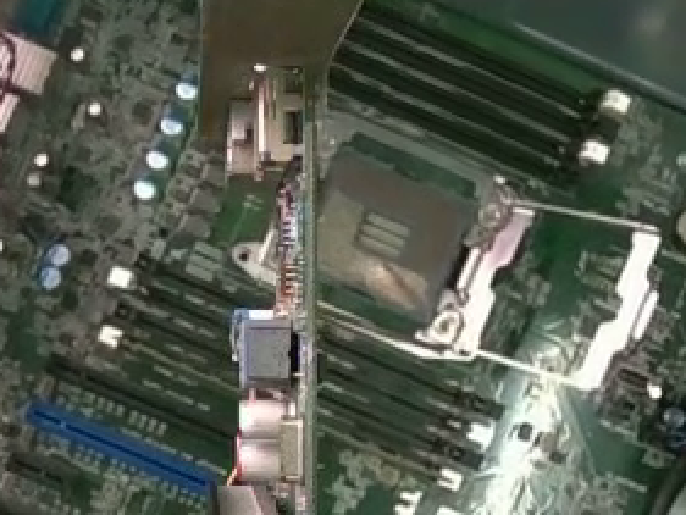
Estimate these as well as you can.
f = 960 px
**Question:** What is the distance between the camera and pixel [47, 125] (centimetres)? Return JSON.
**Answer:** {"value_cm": 37.2}

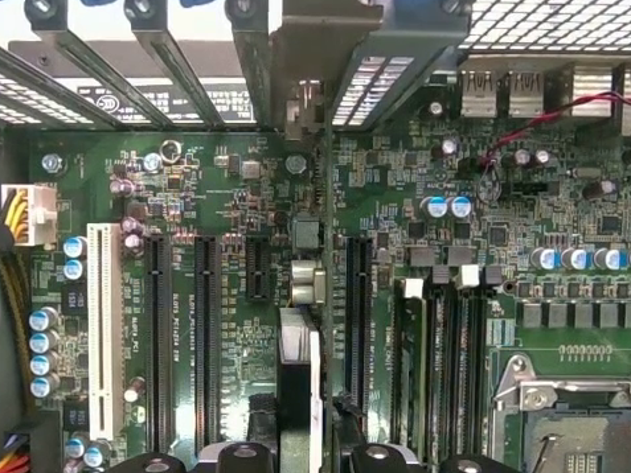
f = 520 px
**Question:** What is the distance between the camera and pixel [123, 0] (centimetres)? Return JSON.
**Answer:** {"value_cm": 10.1}

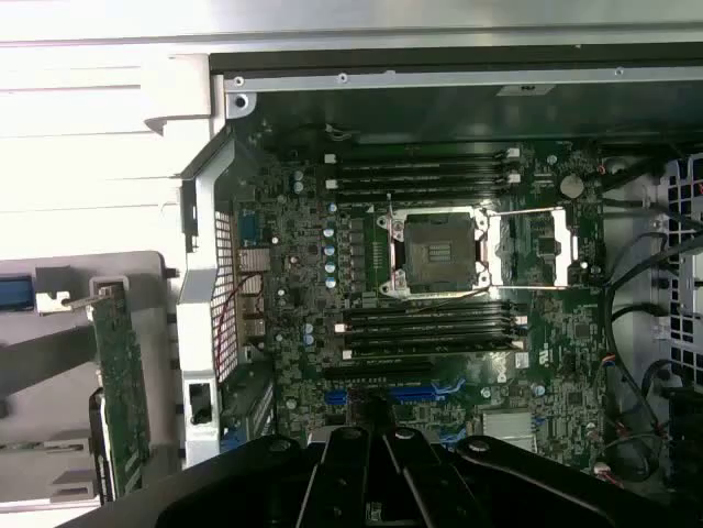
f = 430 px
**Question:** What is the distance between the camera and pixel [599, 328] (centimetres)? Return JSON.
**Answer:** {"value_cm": 36.9}

